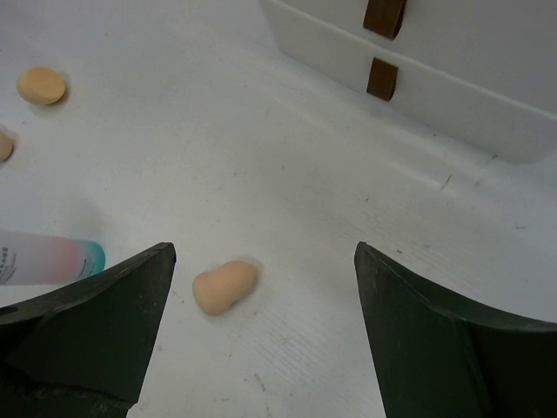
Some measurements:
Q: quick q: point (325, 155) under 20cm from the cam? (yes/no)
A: no
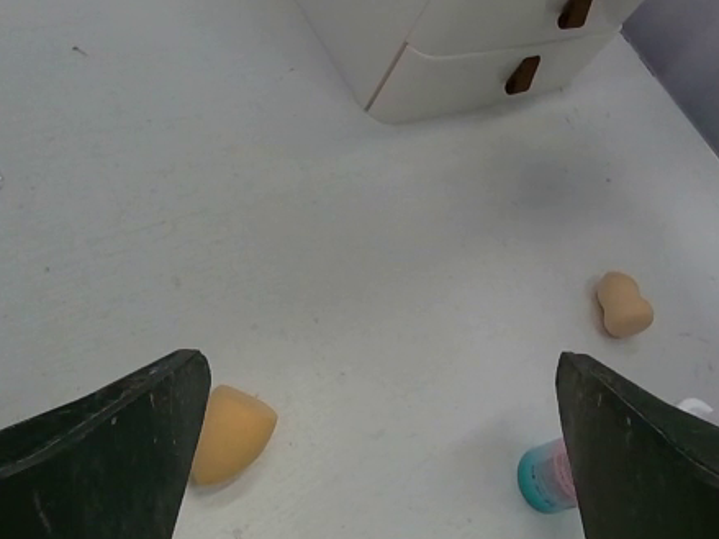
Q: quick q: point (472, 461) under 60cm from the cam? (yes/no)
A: yes
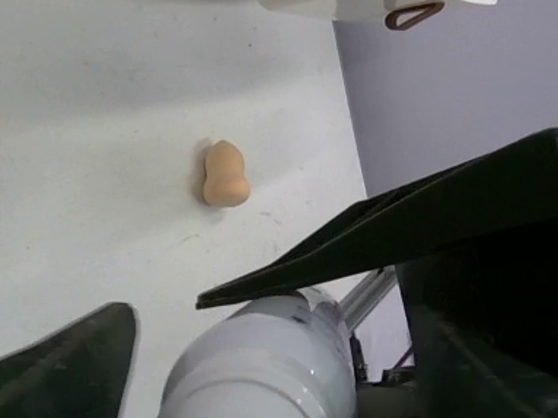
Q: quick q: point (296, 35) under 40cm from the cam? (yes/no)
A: no
